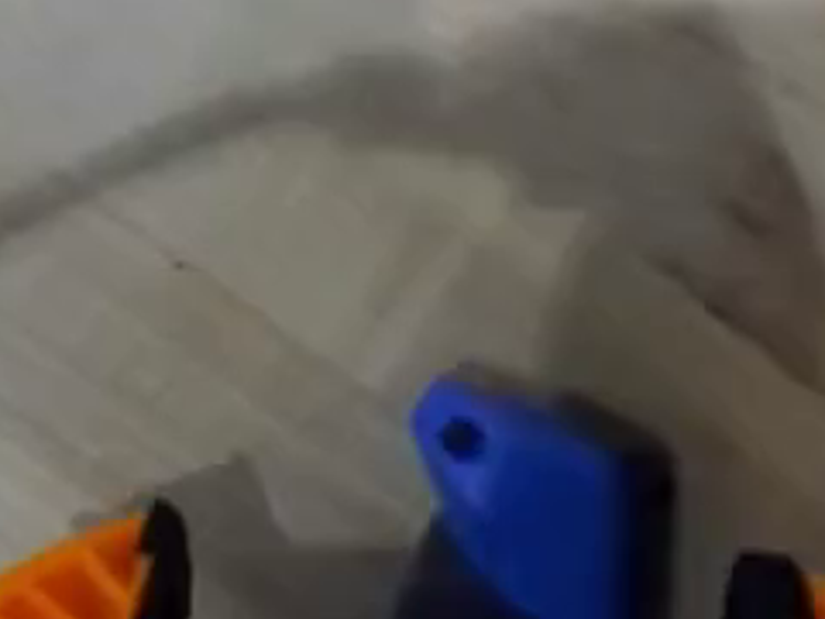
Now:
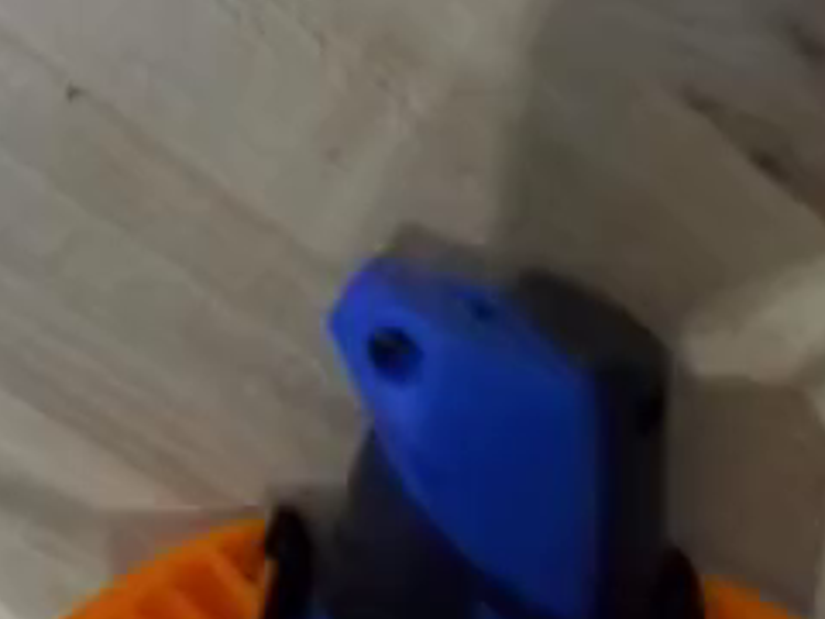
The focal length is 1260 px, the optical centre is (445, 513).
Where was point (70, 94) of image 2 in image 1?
[176, 266]
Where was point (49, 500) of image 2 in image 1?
hidden
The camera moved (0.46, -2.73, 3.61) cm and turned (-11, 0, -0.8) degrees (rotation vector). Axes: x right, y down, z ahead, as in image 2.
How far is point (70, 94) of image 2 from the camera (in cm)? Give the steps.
In image 1: (176, 266)
Lens distortion: small
With the camera's turn undone = (176, 266) rotated by (11, 0, 0.8) degrees = (165, -2)
Shift in y = -2 - 94 = -96 px
Pixels from centre = -2 - 513 = -515 px
Depth = (focal length · move down - pixels from centre · move ahead) / shift = (1260 · (-2.73) - (-515) · 3.61) / (-96) = (-3439.8 - (-1859.15)) / (-96) = -1580.65 / (-96) = 16.5 cm
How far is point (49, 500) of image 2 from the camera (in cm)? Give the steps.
In image 1: hidden, so can't triangulate
Depth by eye ≈ 19.4 cm
